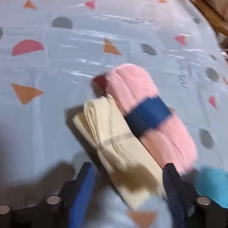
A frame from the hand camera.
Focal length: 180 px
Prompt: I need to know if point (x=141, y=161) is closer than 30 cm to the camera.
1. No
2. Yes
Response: 2.

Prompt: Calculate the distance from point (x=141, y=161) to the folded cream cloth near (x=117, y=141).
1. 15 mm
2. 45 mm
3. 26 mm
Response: 3.

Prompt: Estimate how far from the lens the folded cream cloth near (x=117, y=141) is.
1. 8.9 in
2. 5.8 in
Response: 2.

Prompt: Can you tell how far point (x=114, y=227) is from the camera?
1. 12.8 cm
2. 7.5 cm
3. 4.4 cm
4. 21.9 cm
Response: 1.

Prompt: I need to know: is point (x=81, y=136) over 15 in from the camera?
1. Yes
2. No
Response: 2.

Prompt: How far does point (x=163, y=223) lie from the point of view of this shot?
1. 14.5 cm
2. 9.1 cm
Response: 1.

